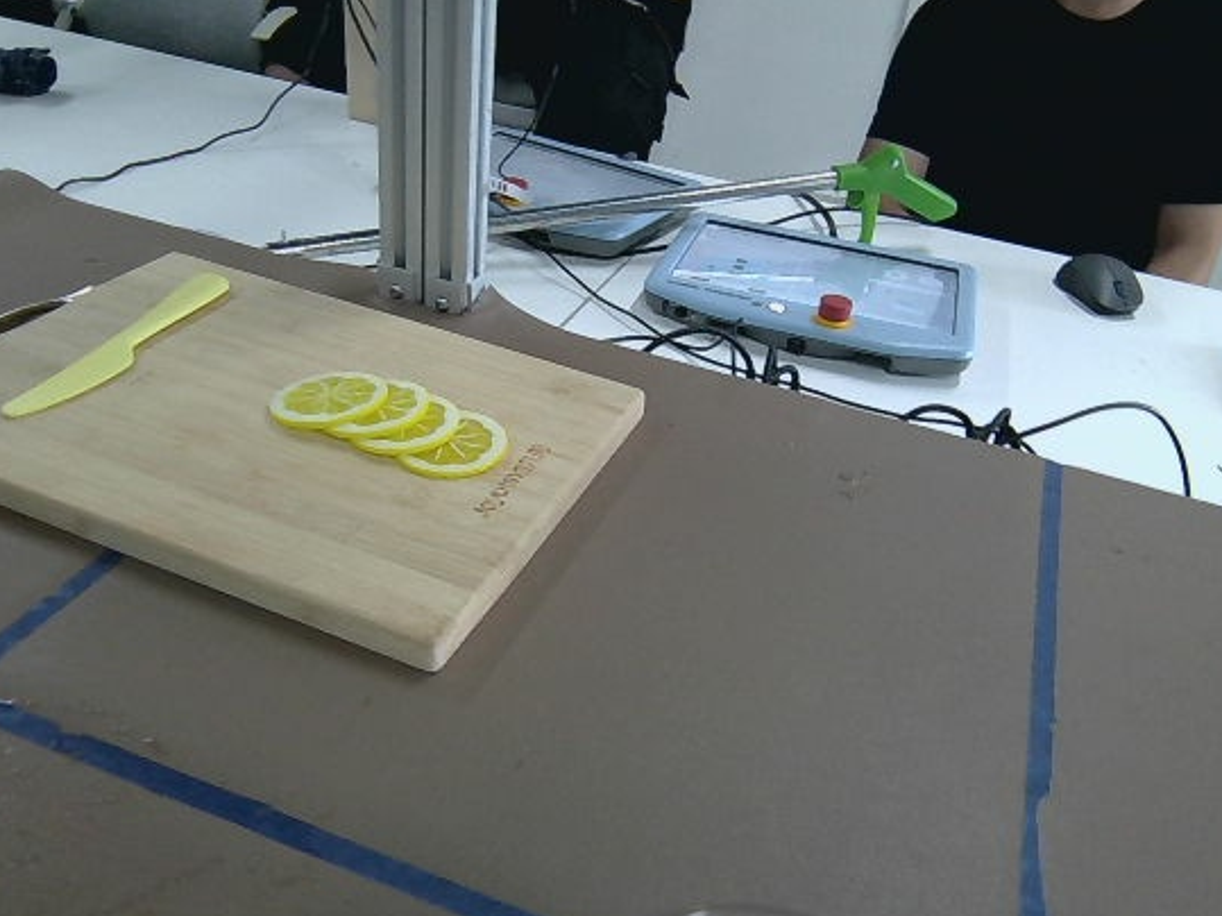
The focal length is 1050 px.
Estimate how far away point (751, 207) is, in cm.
115.5
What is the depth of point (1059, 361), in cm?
97.6
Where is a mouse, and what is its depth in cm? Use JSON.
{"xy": [1098, 282], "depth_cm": 109.4}
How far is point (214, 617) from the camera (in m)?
0.434
